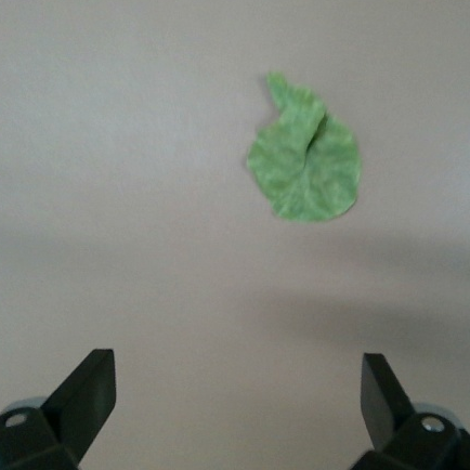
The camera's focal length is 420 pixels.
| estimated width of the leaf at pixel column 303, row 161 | 104 mm |
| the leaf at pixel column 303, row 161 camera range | 411 mm |
